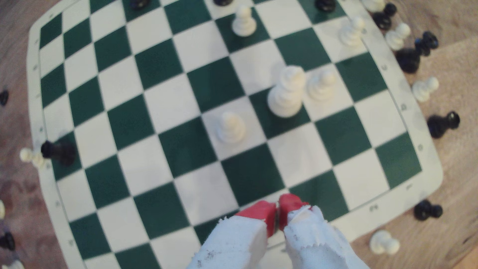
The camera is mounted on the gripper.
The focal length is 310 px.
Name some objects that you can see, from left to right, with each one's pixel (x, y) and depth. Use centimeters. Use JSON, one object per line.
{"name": "black chess piece", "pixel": [64, 153], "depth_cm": 21.0}
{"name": "green white chessboard", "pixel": [162, 105], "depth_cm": 22.7}
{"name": "white chess piece", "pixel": [231, 129], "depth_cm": 18.8}
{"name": "white chess piece", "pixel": [244, 25], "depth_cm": 22.4}
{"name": "white chess piece", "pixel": [284, 100], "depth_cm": 20.4}
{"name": "white chess piece", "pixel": [321, 87], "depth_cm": 21.9}
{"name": "white chess piece", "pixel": [350, 35], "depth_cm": 22.4}
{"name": "white chess piece", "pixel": [382, 241], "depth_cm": 20.0}
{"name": "black chess piece", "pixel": [383, 20], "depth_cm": 22.7}
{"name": "white chess piece", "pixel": [395, 38], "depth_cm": 21.9}
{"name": "black chess piece", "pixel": [408, 59], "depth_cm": 21.6}
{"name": "white chess piece", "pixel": [422, 90], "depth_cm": 21.2}
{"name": "black chess piece", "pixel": [424, 209], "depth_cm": 20.4}
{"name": "black chess piece", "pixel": [438, 125], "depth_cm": 20.4}

